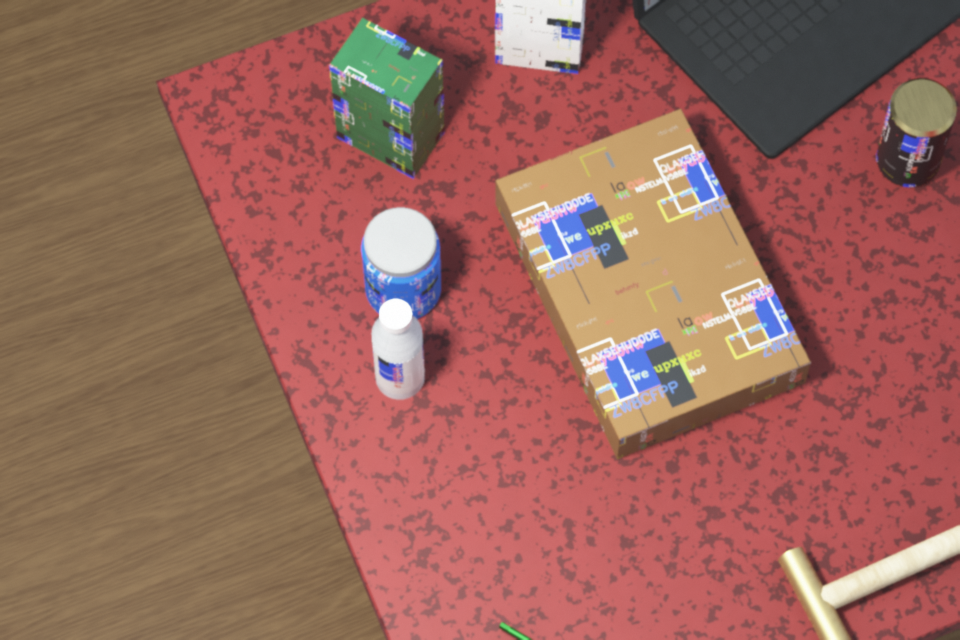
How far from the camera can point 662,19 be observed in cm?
314.7

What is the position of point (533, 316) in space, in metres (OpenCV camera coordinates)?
(0.054, -0.004, 3.025)

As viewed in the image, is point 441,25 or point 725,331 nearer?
point 725,331

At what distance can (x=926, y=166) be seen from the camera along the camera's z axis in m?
3.036

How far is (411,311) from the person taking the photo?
2997 mm

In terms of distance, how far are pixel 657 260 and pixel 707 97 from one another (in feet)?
0.745

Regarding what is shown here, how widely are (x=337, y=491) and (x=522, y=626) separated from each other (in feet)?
0.746

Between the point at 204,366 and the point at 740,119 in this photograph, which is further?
the point at 204,366

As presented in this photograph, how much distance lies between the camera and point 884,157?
10.019 ft

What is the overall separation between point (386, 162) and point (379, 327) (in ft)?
0.883

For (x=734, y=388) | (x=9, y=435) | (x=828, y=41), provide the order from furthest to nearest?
(x=9, y=435) > (x=828, y=41) > (x=734, y=388)

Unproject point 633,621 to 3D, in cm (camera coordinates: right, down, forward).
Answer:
(14.8, 29.0, 289.8)

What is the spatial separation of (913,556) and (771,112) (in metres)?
0.501

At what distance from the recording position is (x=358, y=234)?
3062mm

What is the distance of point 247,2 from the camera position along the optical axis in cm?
422.5

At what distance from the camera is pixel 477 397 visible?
2991 millimetres

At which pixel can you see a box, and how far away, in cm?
(650, 283), 297.8 cm

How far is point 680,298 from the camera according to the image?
297.1 cm
